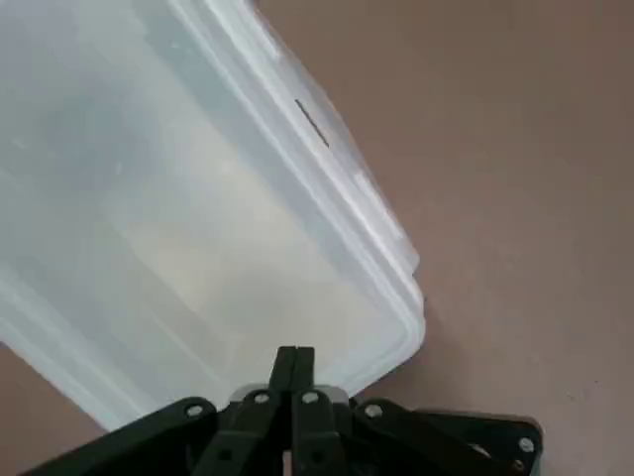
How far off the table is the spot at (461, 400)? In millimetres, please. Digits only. 0
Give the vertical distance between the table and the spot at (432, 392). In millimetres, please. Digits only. 0
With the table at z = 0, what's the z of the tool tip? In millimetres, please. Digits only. 140
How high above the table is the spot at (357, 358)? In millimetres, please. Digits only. 30
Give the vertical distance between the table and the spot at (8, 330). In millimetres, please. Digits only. 97
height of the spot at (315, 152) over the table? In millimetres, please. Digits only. 113
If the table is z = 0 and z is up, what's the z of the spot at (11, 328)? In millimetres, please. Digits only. 95
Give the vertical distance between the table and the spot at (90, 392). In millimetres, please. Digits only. 95
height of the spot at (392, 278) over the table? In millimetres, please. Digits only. 109
